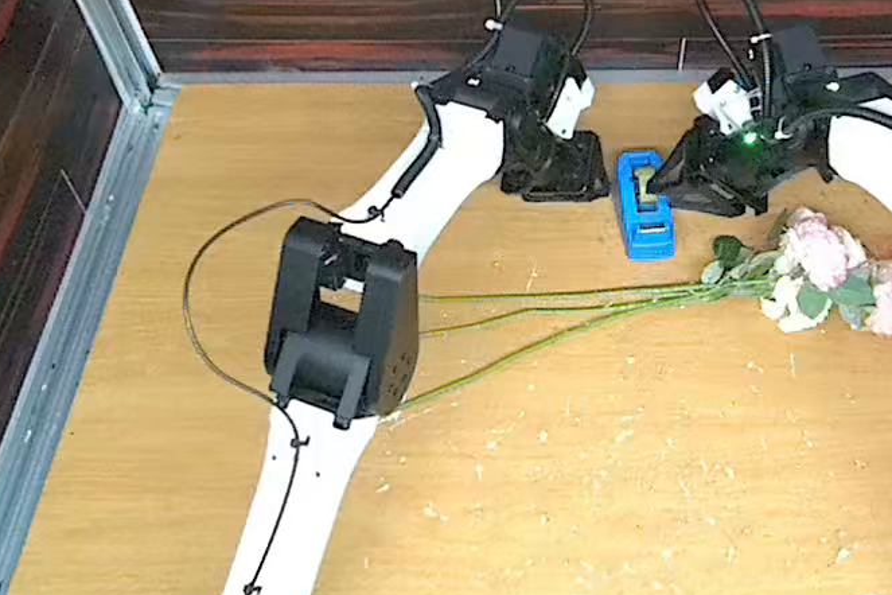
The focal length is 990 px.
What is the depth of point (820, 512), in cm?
88.4
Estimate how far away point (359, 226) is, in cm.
67.9
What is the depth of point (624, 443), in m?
0.921
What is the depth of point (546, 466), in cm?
90.8
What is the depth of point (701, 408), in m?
0.945
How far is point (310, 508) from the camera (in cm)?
66.5
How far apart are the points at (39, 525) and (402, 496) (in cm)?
32.6
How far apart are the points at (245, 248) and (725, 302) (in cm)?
51.2
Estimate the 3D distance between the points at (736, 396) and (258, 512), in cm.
47.0
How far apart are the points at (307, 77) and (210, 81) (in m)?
0.116
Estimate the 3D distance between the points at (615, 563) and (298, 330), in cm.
36.7
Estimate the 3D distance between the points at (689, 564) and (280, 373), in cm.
40.2
